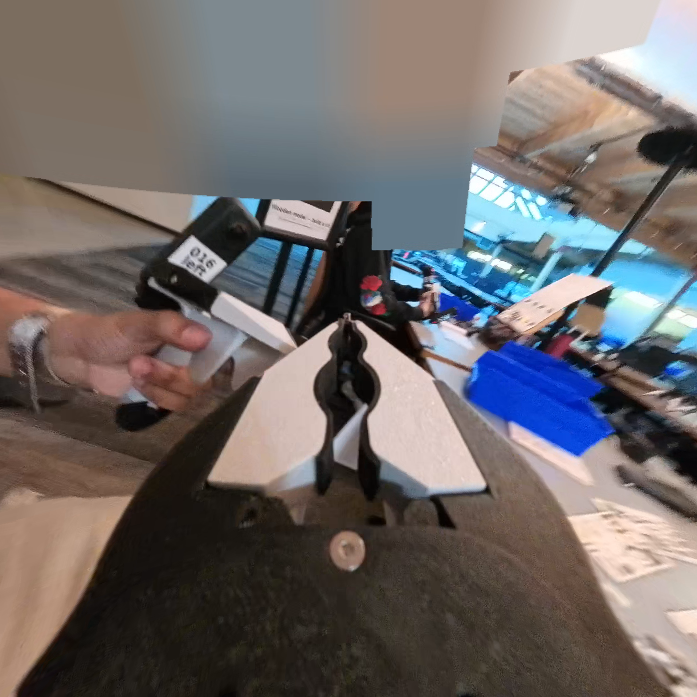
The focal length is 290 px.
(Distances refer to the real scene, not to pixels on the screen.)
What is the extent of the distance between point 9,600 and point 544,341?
2.19m

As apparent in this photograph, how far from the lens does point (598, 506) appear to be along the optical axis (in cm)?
54.2

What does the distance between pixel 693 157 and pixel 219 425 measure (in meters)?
2.36

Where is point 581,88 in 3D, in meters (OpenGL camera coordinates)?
(2.874, 3.210, -3.604)

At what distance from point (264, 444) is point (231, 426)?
1.2cm

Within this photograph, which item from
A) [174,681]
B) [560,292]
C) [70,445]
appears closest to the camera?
[174,681]

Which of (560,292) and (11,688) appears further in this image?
(560,292)

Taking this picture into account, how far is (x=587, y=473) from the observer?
0.65m

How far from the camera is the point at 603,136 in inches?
167.56

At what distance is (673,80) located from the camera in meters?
2.04

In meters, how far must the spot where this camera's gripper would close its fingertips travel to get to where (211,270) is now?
0.18

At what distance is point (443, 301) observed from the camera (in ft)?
5.61

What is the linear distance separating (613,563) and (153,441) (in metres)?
1.35

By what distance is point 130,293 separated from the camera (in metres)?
2.06

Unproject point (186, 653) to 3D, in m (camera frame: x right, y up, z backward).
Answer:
(-0.022, -0.041, -0.039)

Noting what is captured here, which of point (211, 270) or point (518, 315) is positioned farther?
point (518, 315)

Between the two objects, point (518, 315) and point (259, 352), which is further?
point (518, 315)

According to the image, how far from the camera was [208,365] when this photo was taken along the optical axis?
7.35 inches

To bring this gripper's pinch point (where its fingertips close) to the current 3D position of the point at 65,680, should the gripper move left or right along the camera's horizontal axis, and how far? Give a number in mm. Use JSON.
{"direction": "left", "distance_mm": 38}

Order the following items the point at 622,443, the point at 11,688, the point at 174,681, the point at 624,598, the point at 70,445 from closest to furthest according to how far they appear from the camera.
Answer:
the point at 174,681
the point at 11,688
the point at 624,598
the point at 622,443
the point at 70,445

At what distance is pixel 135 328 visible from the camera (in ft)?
0.66

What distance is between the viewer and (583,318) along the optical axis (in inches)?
106.58

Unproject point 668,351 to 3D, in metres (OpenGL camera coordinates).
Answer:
(2.071, -0.022, -1.893)

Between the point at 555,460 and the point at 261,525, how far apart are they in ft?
2.53

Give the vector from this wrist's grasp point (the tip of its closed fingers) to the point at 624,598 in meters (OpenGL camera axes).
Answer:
(0.353, -0.335, -0.222)

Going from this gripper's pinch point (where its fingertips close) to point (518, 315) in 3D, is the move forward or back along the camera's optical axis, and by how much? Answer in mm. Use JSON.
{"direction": "forward", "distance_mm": 1376}

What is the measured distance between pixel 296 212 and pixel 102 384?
499mm
